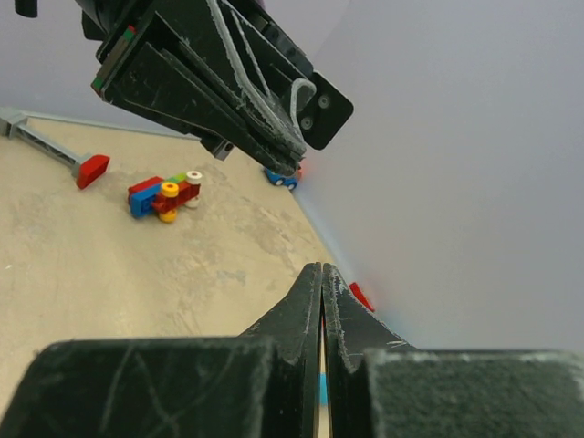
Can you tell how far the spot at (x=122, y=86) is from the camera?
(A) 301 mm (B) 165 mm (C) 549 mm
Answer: (B)
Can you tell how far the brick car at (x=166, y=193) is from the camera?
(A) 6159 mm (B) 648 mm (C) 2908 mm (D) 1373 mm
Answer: (B)
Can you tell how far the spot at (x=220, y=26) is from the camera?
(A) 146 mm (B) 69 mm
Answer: (A)
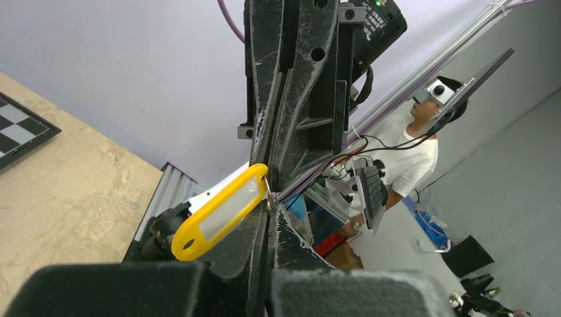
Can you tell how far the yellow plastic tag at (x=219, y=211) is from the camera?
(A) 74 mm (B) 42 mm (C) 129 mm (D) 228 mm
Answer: (C)
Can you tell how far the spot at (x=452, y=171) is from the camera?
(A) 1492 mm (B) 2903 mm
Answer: (B)
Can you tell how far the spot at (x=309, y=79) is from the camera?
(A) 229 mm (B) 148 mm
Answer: (B)
